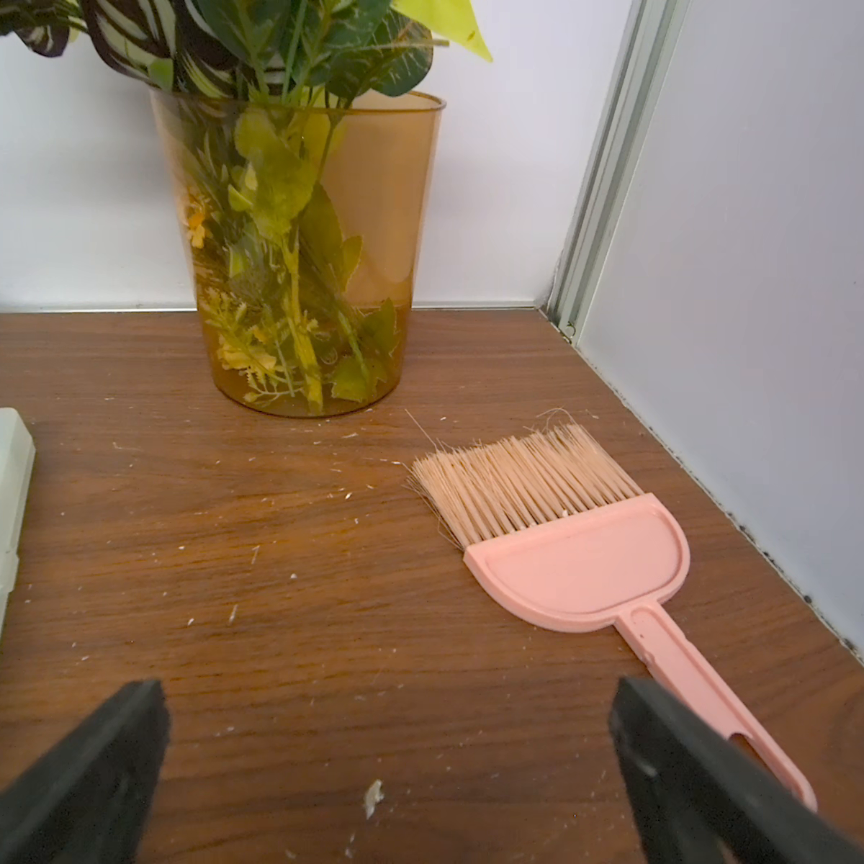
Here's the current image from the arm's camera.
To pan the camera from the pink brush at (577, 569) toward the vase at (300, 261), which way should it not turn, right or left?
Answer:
right
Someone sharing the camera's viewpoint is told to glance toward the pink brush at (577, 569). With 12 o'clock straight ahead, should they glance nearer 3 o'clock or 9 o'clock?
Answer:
3 o'clock
